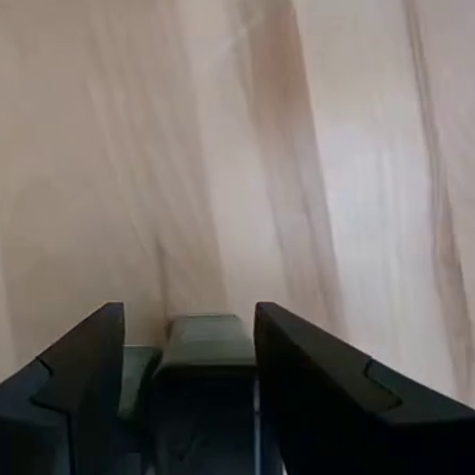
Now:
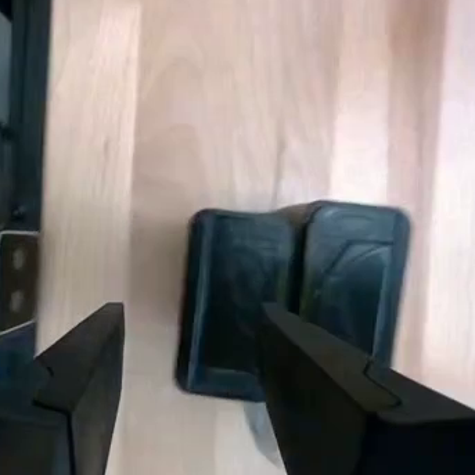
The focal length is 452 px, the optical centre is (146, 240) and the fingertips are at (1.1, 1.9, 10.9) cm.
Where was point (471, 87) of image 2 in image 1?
[350, 153]
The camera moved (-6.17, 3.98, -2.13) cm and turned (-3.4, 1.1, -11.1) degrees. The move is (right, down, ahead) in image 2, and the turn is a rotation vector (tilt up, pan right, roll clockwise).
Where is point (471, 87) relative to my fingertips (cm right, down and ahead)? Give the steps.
Match in image 1: (350, 153)
Lens distortion: small
Corrected for the turn = (350, 153) rotated by (3.4, -1.1, 11.1) degrees = (357, 166)
Parallax in x = 357 - 471 = -114 px
Pixels from centre = 357 - 146 = 211 px
Depth = (focal length * move right - pixels from centre * move ahead) / parallax = (452 * (-6.17) - 211 * (-2.13)) / (-114) = (-2788.84 - (-449.43)) / (-114) = -2339.41 / (-114) = 20.5 cm
Right of the camera ~ 14.9 cm
Down from the camera ~ -7.0 cm
Offset = (right, down, depth) - fingertips = (14.9, -7.0, 20.5) - (1.1, 1.9, 10.9) = (13.8, -8.9, 9.6) cm
Would the fingertips close on that exact spot? no
